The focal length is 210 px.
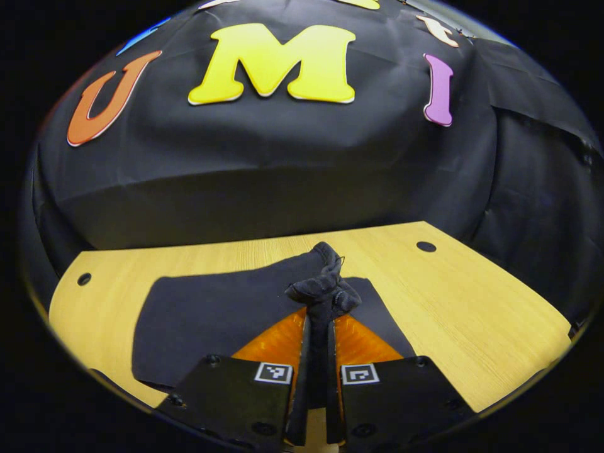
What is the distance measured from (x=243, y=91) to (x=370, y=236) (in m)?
0.476

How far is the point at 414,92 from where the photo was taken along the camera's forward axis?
34.9 centimetres

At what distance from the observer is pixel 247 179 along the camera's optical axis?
39.0 cm

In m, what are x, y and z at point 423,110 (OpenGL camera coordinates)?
(0.307, 0.357, -0.377)

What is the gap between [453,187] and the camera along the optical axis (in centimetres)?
51.6

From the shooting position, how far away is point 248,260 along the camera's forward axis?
15.42 inches

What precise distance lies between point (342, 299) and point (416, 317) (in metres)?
0.180

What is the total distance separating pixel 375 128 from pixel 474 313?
46.6 cm

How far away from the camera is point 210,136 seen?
1.116 feet

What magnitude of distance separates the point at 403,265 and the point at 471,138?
0.580 metres

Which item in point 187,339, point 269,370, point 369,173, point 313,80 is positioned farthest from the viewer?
point 369,173

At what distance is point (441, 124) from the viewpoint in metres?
0.400

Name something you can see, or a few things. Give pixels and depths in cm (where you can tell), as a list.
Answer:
- jeans [207, 314]
- pale wooden table [478, 327]: 17.3 cm

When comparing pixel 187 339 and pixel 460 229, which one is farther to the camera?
pixel 460 229

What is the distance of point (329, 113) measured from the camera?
14.05 inches

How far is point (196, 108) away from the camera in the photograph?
1.006ft

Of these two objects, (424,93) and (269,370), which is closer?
(269,370)

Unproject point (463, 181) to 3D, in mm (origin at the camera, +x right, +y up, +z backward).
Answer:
(545, 183, -511)
